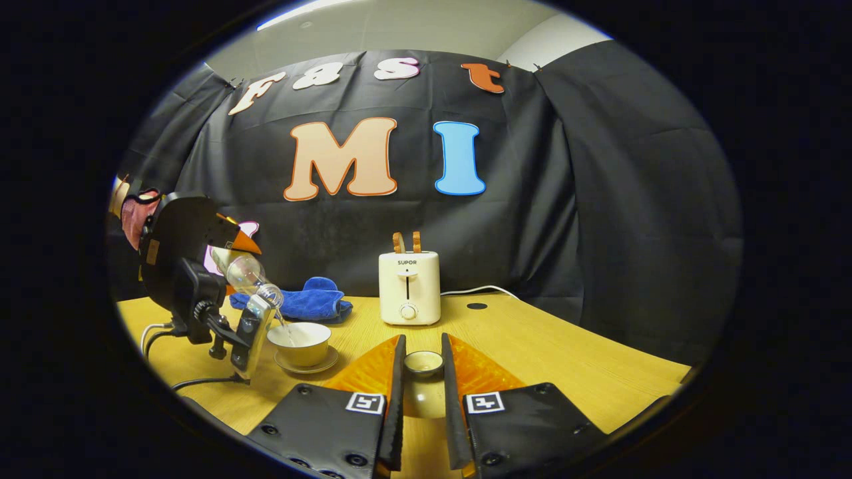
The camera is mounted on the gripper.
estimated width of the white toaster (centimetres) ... 12.4
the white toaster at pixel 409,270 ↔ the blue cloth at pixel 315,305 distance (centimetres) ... 23.8
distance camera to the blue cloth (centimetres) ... 41.4
